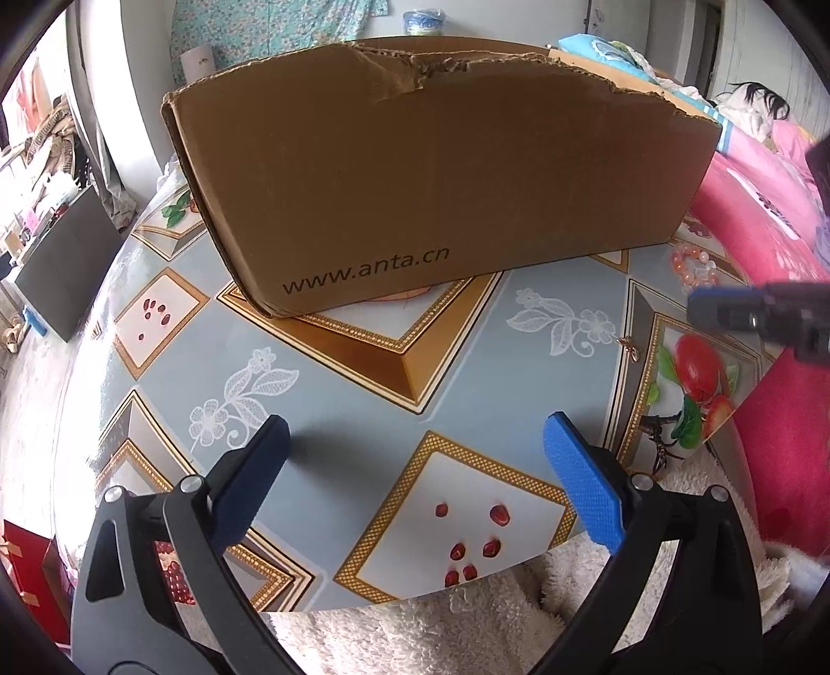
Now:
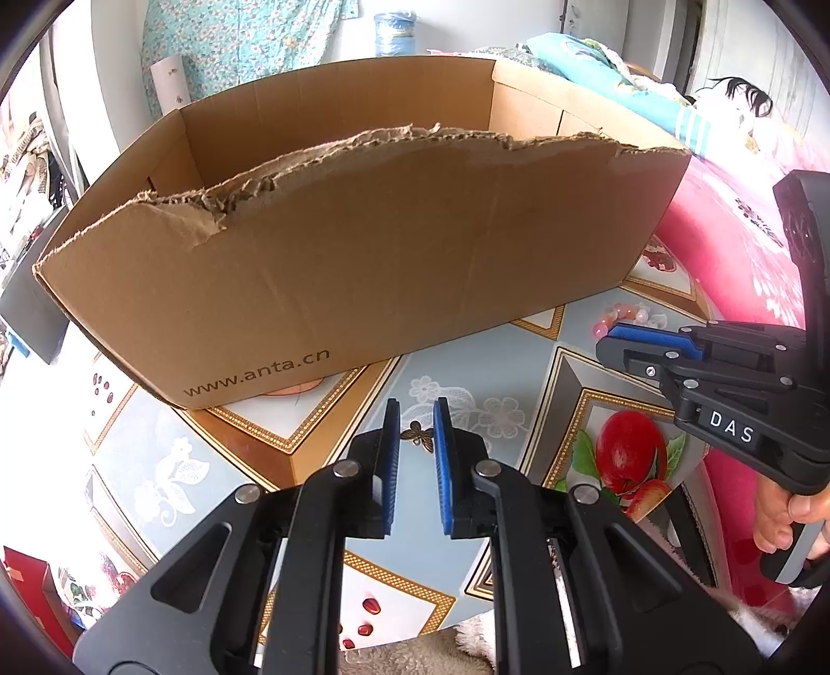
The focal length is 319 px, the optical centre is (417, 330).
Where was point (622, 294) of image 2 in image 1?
[671, 249]
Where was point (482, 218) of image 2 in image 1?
[589, 142]
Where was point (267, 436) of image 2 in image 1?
[373, 338]
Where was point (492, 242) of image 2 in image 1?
[592, 166]
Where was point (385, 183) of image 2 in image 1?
[538, 93]
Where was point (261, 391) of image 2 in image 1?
[364, 297]
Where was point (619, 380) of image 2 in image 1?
[679, 311]
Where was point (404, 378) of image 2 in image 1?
[509, 289]
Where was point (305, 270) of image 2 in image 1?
[463, 150]
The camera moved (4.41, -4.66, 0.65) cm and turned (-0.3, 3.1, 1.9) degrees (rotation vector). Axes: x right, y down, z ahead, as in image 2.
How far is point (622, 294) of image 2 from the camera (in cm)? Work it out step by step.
In image 1: (671, 249)
Lens distortion: too large to triangulate
Estimated depth ≈ 19.0 cm
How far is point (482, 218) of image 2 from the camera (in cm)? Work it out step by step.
In image 1: (589, 142)
Lens distortion: too large to triangulate
Estimated depth ≈ 10.3 cm
